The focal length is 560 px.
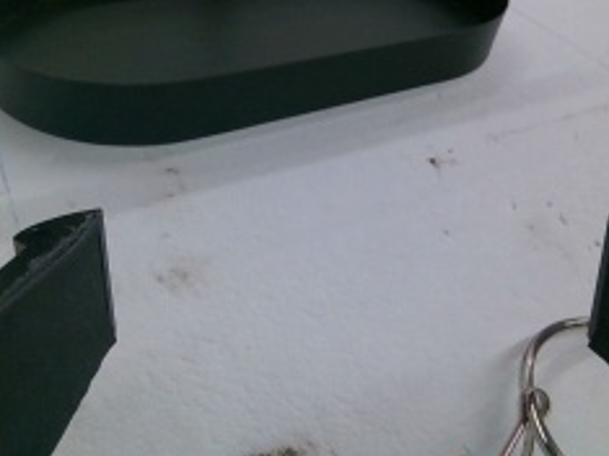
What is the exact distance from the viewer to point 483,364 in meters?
0.183

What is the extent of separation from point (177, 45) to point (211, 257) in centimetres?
14.9

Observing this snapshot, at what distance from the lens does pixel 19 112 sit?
23.3 centimetres

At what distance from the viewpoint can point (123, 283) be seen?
0.187 m

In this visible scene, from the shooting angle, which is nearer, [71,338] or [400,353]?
[71,338]

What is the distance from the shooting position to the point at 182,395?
0.163m

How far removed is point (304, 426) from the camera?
16.1 centimetres

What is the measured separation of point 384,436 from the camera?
0.162 meters

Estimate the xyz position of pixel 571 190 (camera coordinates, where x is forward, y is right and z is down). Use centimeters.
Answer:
(25.1, 11.9, -1.7)

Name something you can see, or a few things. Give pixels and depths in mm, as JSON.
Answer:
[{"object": "oval tray", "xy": [224, 94], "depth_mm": 234}]

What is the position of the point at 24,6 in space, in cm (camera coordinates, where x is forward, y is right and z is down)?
(29.3, -15.0, -11.9)

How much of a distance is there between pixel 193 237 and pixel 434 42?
0.161m

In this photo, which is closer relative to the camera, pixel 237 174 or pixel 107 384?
pixel 107 384

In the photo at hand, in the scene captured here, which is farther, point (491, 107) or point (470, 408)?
point (491, 107)

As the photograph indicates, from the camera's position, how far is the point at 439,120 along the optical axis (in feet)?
0.912

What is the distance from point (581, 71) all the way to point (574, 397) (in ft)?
0.748

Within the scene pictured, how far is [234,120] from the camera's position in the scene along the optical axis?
0.246m

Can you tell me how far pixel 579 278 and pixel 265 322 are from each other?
122 mm
